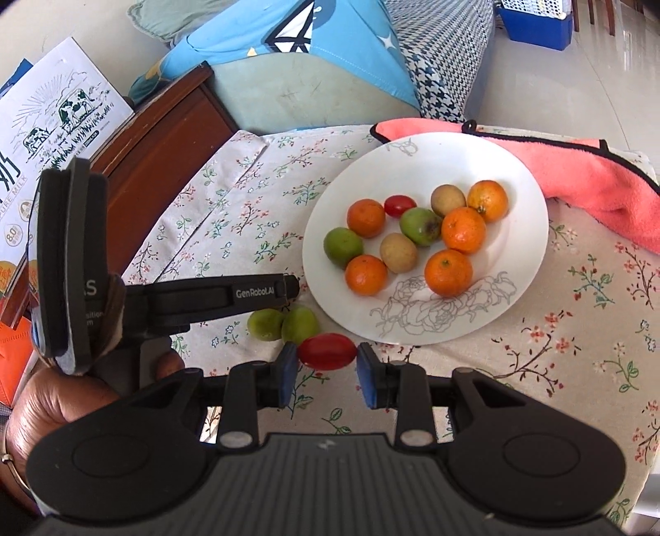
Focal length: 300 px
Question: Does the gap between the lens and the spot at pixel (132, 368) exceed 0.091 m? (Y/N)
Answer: Y

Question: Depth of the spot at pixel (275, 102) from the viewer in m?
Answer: 0.423 m

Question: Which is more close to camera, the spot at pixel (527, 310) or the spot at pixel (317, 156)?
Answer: The spot at pixel (527, 310)

